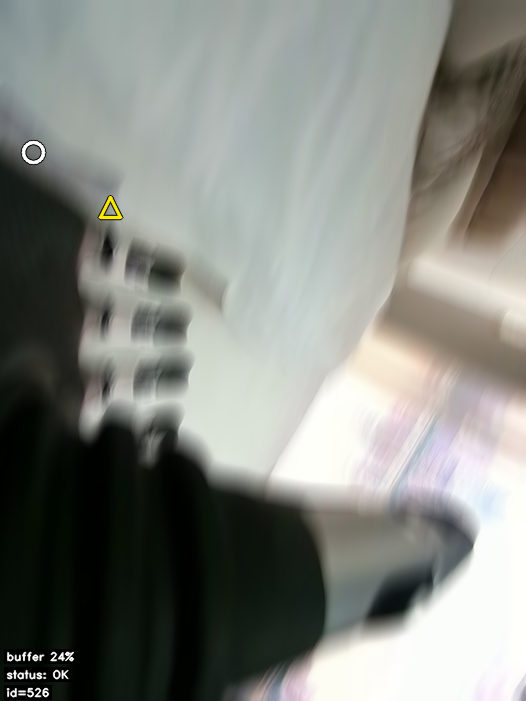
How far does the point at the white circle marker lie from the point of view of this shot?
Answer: 181 mm or so.
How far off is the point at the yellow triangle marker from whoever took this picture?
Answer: 224 mm, roughly.
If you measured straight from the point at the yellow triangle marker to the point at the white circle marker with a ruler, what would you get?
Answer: I get 49 mm.
